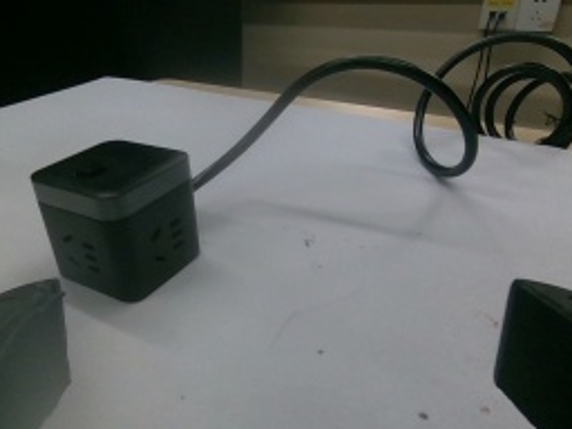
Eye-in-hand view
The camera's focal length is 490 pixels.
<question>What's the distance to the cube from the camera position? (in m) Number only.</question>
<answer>0.210</answer>
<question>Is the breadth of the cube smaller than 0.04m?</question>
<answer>no</answer>
